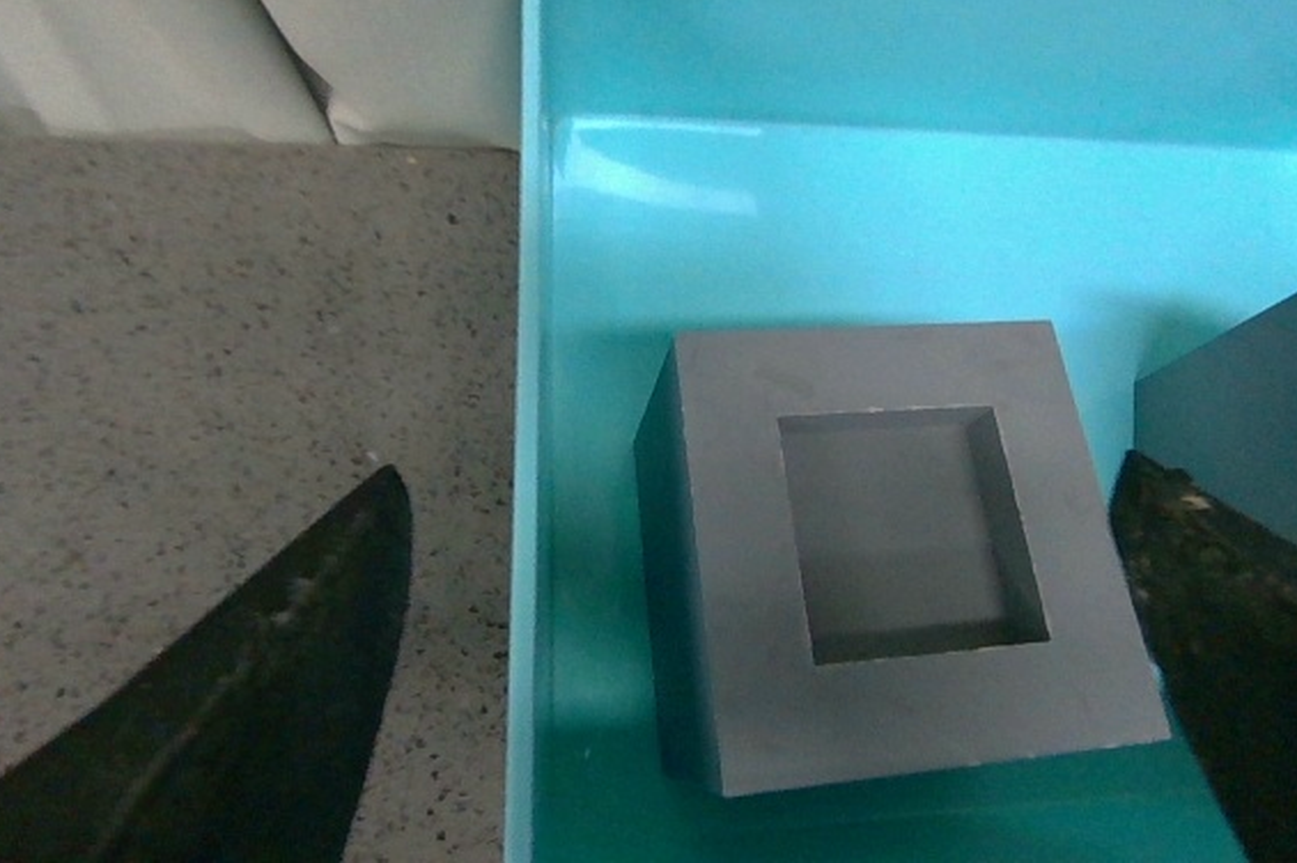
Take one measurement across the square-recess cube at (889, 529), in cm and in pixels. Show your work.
Real span ≈ 8.7 cm
Opposite edges: (866, 328), (918, 770)
Span in the image = sqrt((918 - 866)^2 + (770 - 328)^2) = 445 px
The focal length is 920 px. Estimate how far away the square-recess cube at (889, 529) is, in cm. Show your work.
Distance from the camera = focal length * real span / span in the image = 920 * 8.7 / 445 = 18.0 cm
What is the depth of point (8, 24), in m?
0.251
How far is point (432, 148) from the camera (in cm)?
29.8
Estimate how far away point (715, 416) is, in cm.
18.7
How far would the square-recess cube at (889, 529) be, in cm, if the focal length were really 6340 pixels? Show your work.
Distance from the camera = focal length * real span / span in the image = 6340 * 8.7 / 445 = 124.0 cm
